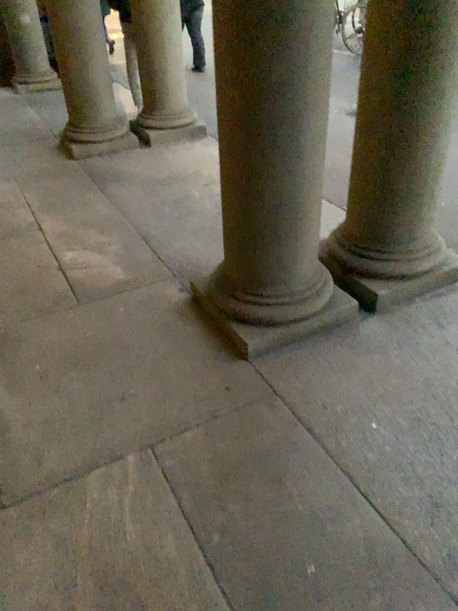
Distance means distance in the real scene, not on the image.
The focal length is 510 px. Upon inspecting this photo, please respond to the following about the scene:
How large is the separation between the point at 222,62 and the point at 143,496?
1.43 meters

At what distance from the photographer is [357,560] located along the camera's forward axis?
1.39 m

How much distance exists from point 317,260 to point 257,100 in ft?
2.79

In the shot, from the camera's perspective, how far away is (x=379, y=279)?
7.84 ft

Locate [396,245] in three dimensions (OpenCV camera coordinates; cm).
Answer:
(78, -25, 237)

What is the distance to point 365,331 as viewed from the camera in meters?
2.25

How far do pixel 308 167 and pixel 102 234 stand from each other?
5.31ft

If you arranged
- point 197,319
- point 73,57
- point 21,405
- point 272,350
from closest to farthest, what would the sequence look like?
point 21,405 < point 272,350 < point 197,319 < point 73,57

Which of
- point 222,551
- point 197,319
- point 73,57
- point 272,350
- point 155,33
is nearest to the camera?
point 222,551

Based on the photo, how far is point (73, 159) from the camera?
4297 mm

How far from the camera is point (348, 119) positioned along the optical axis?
2223 mm

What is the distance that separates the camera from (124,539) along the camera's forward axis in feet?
4.81

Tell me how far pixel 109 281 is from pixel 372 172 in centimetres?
140

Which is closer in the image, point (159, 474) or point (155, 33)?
point (159, 474)

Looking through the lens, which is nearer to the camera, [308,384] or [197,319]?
[308,384]

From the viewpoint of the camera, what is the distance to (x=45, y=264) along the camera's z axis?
282cm

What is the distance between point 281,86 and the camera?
169 centimetres

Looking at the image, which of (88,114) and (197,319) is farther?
(88,114)

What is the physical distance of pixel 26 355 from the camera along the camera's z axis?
2178 mm

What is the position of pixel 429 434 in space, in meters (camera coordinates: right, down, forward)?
(0.70, 0.47, 1.75)

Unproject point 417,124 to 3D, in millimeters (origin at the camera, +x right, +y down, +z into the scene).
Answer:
(778, -717, 2084)

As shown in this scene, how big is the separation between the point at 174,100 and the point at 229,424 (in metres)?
3.54

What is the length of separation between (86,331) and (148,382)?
47 centimetres
